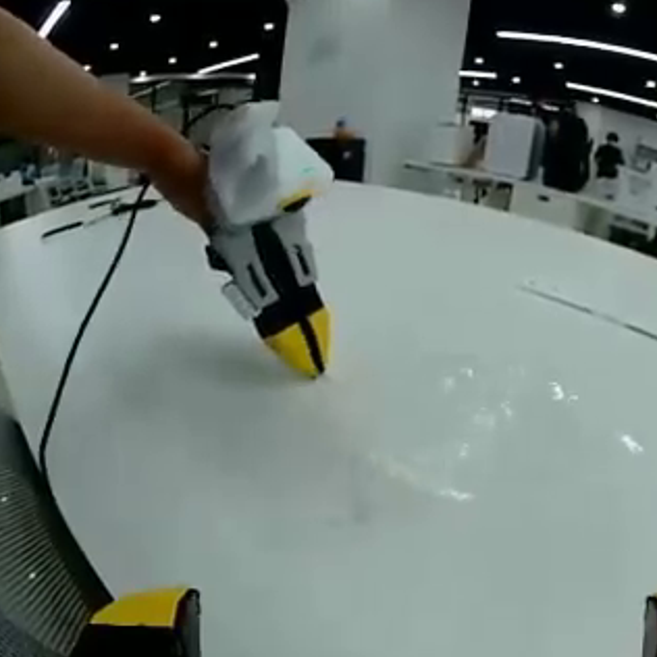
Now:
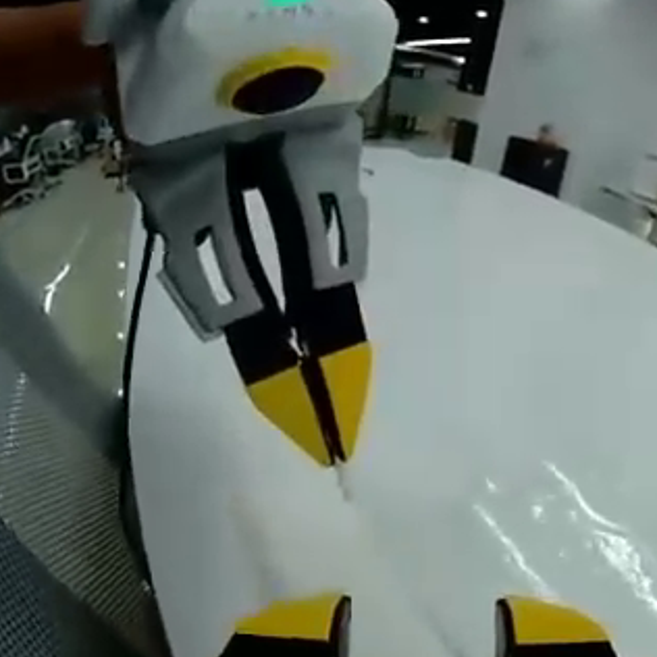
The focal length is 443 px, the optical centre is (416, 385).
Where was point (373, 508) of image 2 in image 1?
[232, 421]
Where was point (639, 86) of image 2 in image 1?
[427, 62]
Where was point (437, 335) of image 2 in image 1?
hidden
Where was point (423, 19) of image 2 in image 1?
[212, 44]
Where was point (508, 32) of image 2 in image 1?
[294, 38]
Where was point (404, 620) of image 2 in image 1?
[277, 487]
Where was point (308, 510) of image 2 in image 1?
[182, 436]
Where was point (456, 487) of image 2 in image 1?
[295, 393]
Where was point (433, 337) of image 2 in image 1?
hidden
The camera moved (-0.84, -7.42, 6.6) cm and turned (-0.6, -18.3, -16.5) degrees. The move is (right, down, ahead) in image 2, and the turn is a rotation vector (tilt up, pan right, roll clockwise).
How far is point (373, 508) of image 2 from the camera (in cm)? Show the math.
In image 1: (232, 421)
Lens distortion: too large to triangulate
Depth ≈ 25.4 cm
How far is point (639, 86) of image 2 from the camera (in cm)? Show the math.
In image 1: (427, 62)
Lens distortion: too large to triangulate
Depth ≈ 210.0 cm
